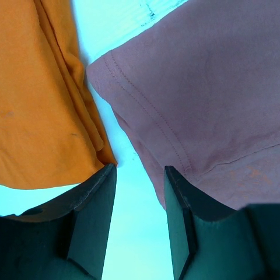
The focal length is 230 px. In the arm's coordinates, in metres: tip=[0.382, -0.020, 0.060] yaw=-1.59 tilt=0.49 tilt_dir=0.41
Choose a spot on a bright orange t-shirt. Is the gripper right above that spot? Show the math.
Bright orange t-shirt: at (16, 87)
Where the gripper would land: (152, 142)
Gap right in the image ~ -0.099 m
Gap up in the image ~ 0.045 m
Image right, in the arm's axes = (cos(yaw), sin(yaw)) = (cos(-1.59), sin(-1.59)) = (-0.019, -1.000)
Image up, in the arm's axes = (-sin(yaw), cos(yaw)) = (1.000, -0.019)
Move = gap right * image right + gap up * image up = -0.099 * (-0.019, -1.000) + 0.045 * (1.000, -0.019) = (0.047, 0.098) m
Goal = tip + move = (0.382, -0.020) + (0.047, 0.098) = (0.429, 0.078) m
Length of the move = sqrt(0.047**2 + 0.098**2) = 0.109 m
Lined up (within 0.02 m)? 0.109 >= 0.02, so no
